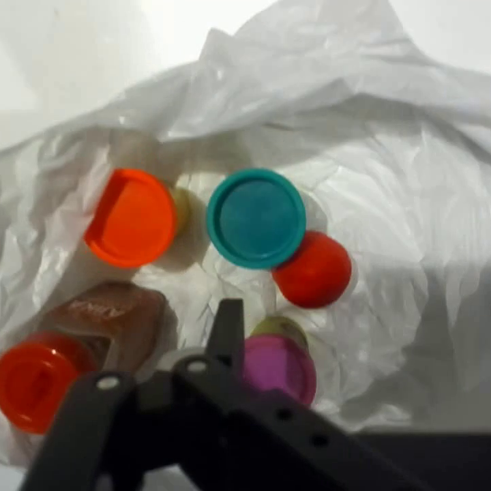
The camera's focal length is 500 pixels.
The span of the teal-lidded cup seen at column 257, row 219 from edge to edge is 5.0 centimetres.
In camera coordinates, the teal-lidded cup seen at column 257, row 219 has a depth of 25.6 centimetres.
